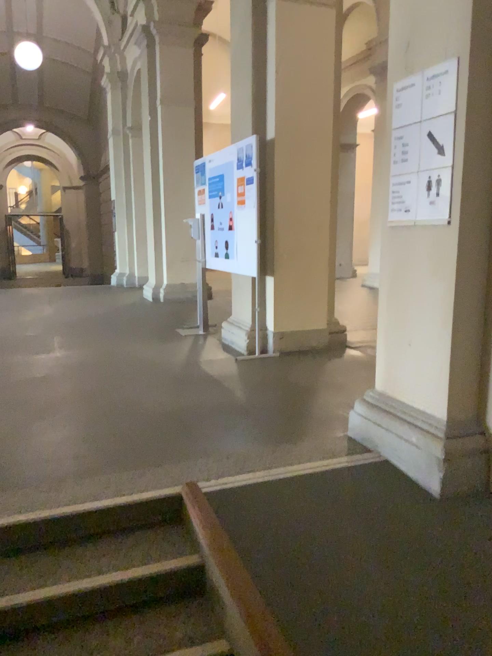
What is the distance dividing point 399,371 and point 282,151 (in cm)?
274

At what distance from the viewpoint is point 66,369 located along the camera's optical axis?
450 centimetres

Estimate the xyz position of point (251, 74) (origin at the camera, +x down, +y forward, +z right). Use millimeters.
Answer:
(-2160, 4758, 54)

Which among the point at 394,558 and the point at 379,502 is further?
the point at 379,502

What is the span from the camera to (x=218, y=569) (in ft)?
6.02

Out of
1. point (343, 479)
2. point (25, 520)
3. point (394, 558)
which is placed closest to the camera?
point (394, 558)

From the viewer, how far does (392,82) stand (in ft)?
8.48

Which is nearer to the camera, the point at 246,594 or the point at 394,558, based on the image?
the point at 246,594

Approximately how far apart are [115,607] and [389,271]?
1.93 metres

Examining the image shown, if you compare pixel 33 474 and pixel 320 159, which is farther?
pixel 320 159

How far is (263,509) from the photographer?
2270mm

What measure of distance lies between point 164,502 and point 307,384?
6.34 feet

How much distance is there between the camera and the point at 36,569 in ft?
6.77

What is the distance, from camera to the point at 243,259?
191 inches

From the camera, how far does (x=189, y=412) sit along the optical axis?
346 cm

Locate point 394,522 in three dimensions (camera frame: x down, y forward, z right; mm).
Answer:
(823, 2211, 610)

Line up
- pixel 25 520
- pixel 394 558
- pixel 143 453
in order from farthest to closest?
1. pixel 143 453
2. pixel 25 520
3. pixel 394 558

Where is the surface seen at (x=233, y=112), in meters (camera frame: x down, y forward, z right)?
(-1.89, 4.93, -0.11)

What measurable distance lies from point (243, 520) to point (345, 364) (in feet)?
8.78

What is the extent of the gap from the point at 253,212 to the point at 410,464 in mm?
2825

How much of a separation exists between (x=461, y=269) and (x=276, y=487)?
4.09 feet

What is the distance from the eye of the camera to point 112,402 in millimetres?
3666

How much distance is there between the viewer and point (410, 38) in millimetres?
2490
